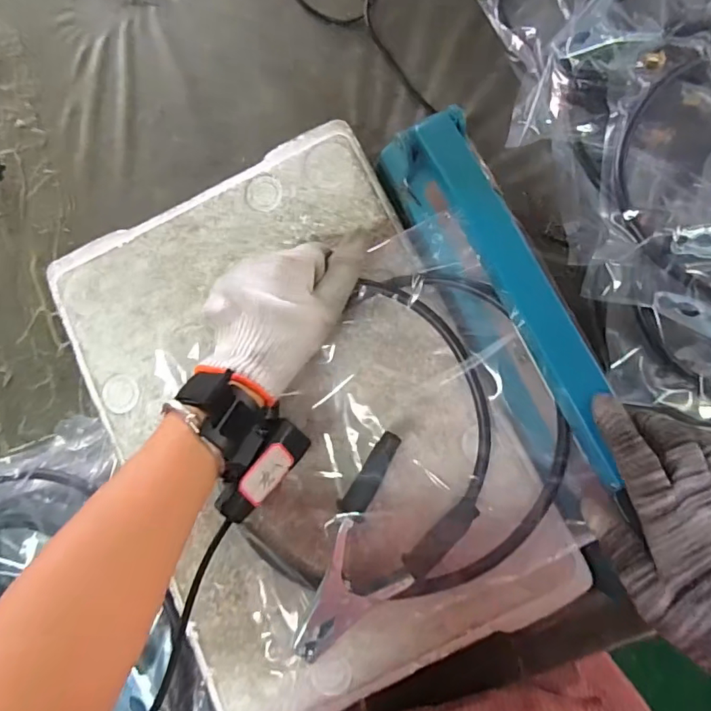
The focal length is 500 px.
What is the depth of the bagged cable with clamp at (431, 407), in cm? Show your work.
Endpoints: (243, 529), (543, 381)
Real span ≈ 24.4 cm
Apparent span = √((543 − 243)² + (529 − 381)²) = 335 px
Depth = focal length × real span ÷ apparent span = 500 × 24.4 ÷ 335 = 36.4 cm
